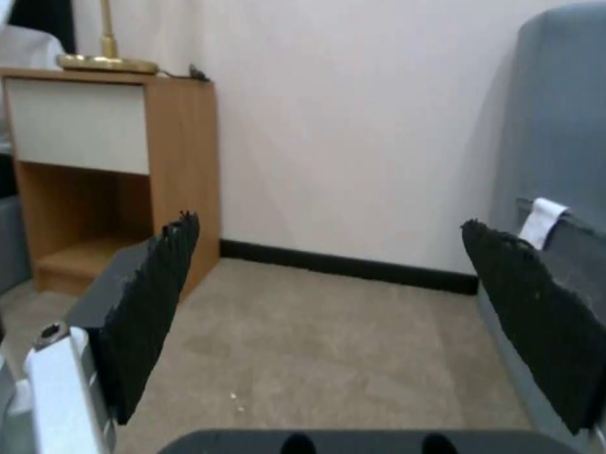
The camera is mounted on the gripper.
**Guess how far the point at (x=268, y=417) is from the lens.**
Estimated at 564 millimeters.

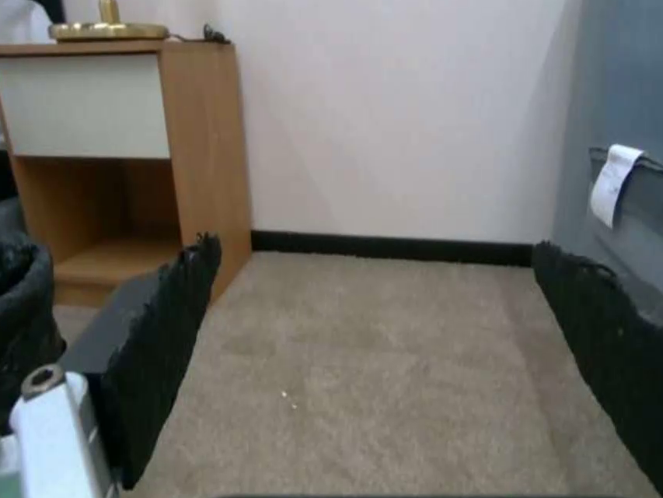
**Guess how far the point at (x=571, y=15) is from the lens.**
Estimated at 819 millimeters.

